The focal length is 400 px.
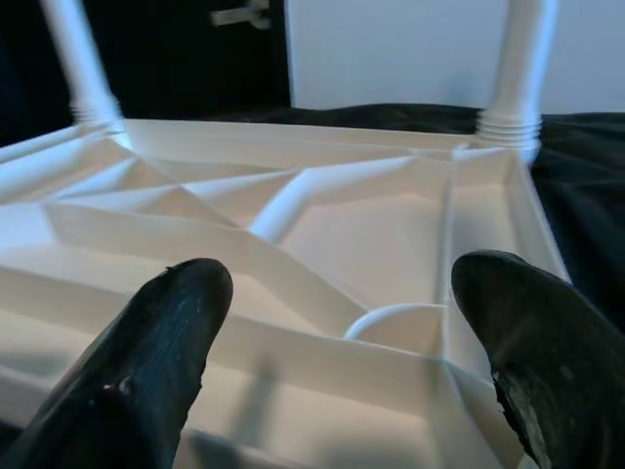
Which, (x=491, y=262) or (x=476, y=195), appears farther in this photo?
(x=476, y=195)

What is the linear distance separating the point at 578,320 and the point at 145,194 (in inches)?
10.82

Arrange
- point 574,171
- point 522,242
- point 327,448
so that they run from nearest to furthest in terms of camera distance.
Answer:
point 327,448, point 522,242, point 574,171

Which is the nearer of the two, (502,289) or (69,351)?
(502,289)

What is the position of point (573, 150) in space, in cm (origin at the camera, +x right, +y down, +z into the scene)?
(26.2, -7.7, 39.2)

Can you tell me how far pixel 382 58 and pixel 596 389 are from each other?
620mm

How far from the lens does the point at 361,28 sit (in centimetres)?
59.7

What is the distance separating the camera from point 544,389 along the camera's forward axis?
6.7 cm

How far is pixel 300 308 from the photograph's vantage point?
0.190 meters

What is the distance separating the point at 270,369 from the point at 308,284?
0.045 m

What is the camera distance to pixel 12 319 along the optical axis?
0.201 meters

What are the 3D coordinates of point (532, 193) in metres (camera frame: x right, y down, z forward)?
(0.149, -0.023, 0.266)

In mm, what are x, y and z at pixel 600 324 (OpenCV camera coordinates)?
(47, 16, 65)

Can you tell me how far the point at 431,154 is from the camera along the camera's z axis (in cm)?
32.1

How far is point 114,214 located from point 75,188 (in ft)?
0.335

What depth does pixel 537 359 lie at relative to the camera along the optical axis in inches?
2.74

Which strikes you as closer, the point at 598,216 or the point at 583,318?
the point at 583,318

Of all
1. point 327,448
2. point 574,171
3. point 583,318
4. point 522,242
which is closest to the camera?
point 583,318

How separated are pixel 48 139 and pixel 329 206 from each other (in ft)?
1.104

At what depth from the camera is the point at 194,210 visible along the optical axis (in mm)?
270

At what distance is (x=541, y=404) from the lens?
0.222 ft

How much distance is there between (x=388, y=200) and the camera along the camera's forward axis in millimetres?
304

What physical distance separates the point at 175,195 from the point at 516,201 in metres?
0.242
